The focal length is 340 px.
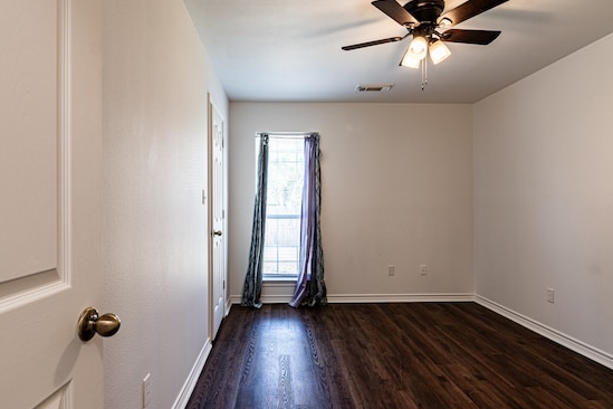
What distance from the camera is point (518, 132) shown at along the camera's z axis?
11.6 ft

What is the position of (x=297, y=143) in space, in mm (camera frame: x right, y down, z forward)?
(-118, -754, 4184)

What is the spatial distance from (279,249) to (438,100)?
103 inches

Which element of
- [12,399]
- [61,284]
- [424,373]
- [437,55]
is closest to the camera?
[12,399]

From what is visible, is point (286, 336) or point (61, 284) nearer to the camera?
point (61, 284)

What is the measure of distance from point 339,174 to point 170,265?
275cm

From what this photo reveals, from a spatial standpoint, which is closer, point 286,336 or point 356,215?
point 286,336

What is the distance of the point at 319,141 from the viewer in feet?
13.6

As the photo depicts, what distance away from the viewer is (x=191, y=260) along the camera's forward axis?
222 cm

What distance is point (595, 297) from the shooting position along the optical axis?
2.74 meters

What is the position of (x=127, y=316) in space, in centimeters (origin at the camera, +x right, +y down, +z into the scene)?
(-67, 42, 125)

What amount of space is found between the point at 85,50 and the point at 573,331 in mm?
3731

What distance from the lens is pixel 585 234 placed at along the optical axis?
284cm

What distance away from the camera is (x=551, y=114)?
313 cm

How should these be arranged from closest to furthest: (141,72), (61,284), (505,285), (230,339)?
(61,284), (141,72), (230,339), (505,285)

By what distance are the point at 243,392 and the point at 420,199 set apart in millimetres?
3032

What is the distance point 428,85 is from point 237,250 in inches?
111

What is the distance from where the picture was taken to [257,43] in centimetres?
252

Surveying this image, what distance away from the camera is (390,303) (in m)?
4.19

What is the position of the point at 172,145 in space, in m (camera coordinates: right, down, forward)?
(-0.73, -0.32, 1.80)

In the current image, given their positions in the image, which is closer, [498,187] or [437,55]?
[437,55]

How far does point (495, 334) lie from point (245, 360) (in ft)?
7.47

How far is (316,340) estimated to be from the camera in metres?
3.06
